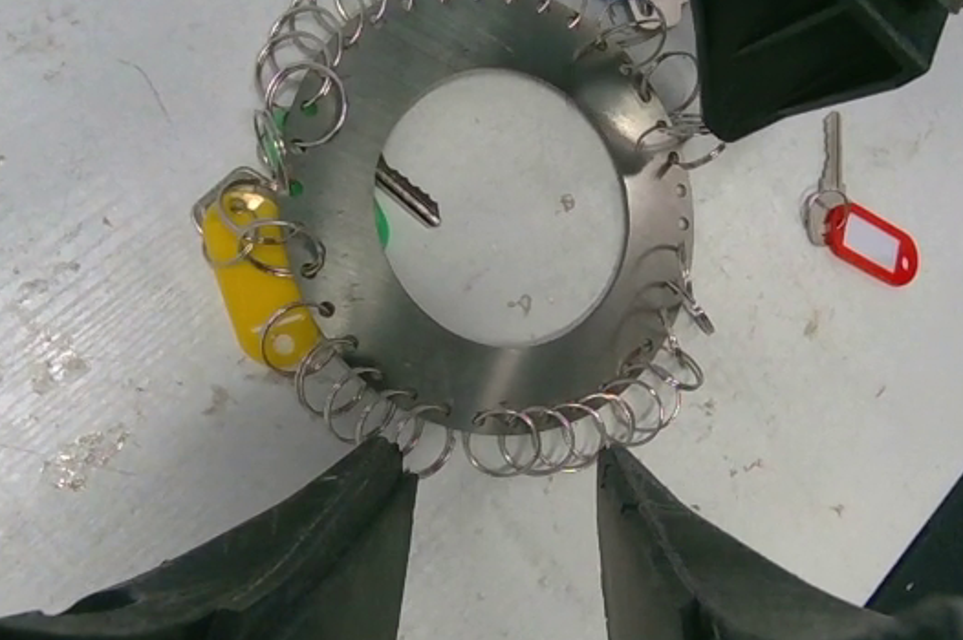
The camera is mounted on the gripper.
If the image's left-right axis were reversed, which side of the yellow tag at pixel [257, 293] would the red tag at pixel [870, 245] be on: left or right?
left
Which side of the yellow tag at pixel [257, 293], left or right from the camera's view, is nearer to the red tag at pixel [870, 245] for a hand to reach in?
right
